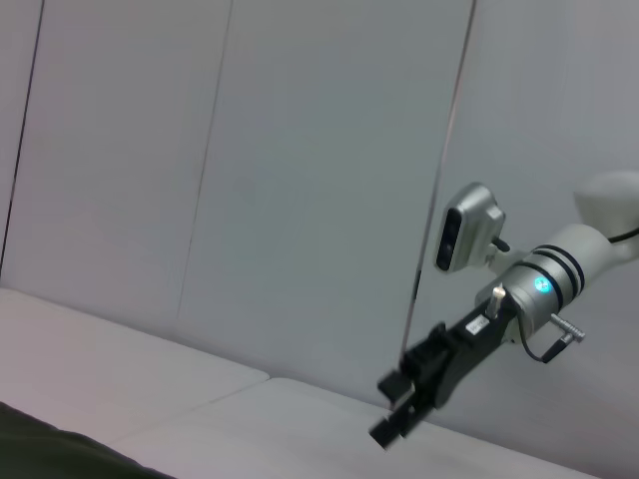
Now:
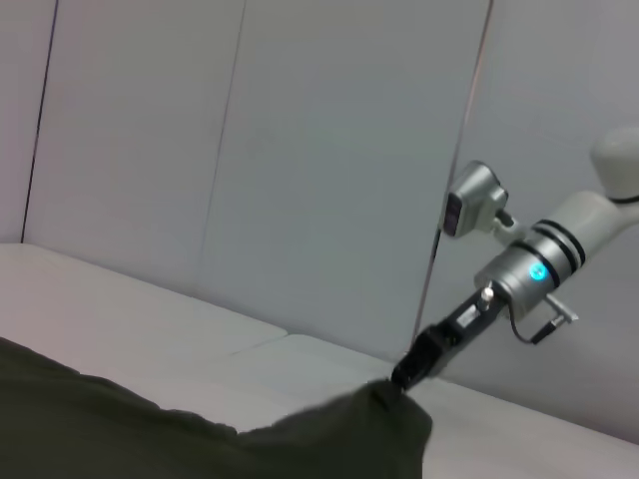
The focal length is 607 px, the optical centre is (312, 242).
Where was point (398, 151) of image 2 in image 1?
[377, 192]
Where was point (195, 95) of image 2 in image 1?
[174, 138]
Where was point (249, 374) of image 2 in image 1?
[230, 423]
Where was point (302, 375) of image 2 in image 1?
[284, 422]
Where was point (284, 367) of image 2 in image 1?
[265, 414]
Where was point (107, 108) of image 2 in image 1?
[86, 151]
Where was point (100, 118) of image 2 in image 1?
[78, 161]
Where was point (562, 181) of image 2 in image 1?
[538, 221]
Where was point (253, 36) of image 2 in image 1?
[232, 81]
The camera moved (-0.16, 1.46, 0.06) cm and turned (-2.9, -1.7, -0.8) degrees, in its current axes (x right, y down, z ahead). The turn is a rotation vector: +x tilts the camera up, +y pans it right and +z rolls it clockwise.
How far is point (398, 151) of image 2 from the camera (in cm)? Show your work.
Match in image 1: (377, 192)
Lens distortion: small
Corrected for the turn = (377, 192) rotated by (2.9, 1.7, 0.8) degrees = (397, 162)
Parallax in y = 162 - 151 = 11 px
Pixels from centre = 162 - 242 = -80 px
Depth = (focal length × move down - pixels from centre × move ahead) / parallax = (607 × 1.46 - (-80) × 0.06) / 11 = (886.22 - (-4.8)) / 11 = 891.02 / 11 = 81.0 cm
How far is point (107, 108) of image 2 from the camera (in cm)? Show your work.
Match in image 1: (86, 151)
Lens distortion: small
Corrected for the turn = (86, 151) rotated by (2.9, 1.7, 0.8) degrees = (106, 117)
Parallax in y = 117 - 108 = 9 px, too small to triangulate
Estimated depth ≈ 100.2 cm
